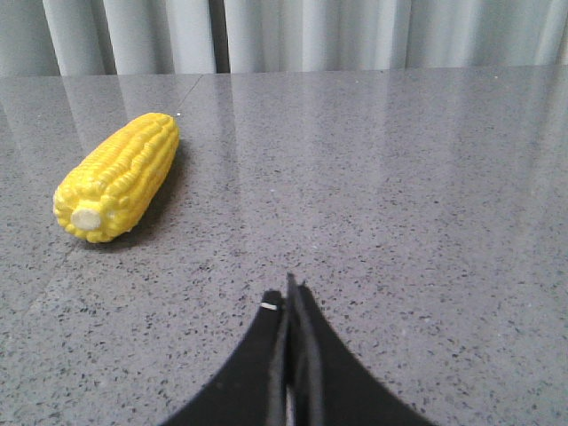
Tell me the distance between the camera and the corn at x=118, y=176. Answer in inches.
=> 10.4 inches
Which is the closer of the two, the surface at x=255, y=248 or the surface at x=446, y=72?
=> The surface at x=255, y=248
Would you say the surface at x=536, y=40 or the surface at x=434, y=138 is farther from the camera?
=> The surface at x=536, y=40
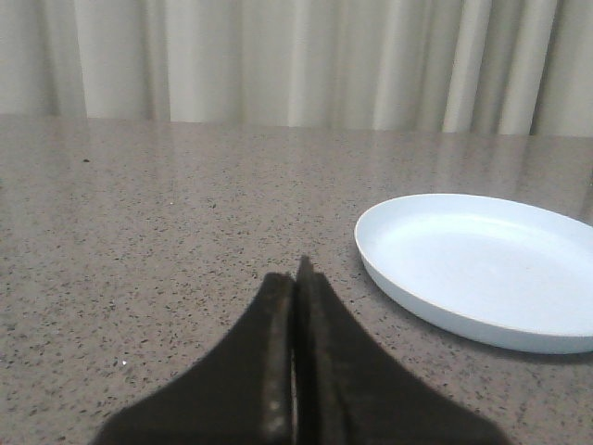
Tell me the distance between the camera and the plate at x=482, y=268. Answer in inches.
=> 12.4 inches
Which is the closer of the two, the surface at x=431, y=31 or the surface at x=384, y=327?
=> The surface at x=384, y=327
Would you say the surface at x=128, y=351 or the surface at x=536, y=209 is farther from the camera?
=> The surface at x=536, y=209
